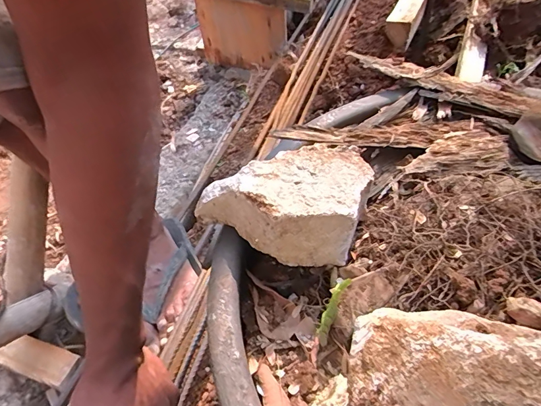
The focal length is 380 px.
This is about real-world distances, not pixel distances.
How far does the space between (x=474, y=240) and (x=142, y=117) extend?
25.0 centimetres

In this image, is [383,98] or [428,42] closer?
[383,98]

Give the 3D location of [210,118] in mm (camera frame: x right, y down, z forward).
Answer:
(-178, -255, 1160)

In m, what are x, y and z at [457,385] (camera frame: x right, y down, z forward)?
(0.078, 0.076, 0.155)

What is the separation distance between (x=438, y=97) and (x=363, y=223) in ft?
0.681

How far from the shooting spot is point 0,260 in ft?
3.063

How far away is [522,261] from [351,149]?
0.177 metres

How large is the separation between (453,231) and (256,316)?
0.559ft

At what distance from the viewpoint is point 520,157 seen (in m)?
0.398

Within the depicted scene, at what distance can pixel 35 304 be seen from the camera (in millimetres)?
704

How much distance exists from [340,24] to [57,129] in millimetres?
955

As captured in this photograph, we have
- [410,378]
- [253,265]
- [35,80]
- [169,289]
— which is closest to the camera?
[410,378]

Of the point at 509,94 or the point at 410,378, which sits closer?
the point at 410,378

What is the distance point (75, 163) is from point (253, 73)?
106.0 cm

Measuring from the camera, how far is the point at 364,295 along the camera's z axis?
0.285 metres

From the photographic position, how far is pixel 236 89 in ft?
3.963

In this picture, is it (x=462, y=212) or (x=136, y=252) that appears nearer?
(x=462, y=212)

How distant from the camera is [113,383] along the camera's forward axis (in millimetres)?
358

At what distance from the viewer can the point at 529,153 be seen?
394 mm

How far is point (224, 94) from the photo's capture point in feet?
3.962

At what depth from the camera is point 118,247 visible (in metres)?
0.315

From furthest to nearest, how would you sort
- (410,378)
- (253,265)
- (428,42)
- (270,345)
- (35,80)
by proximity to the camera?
1. (428,42)
2. (253,265)
3. (270,345)
4. (35,80)
5. (410,378)

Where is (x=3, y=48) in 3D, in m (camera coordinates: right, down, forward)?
(-0.171, -0.100, 0.256)
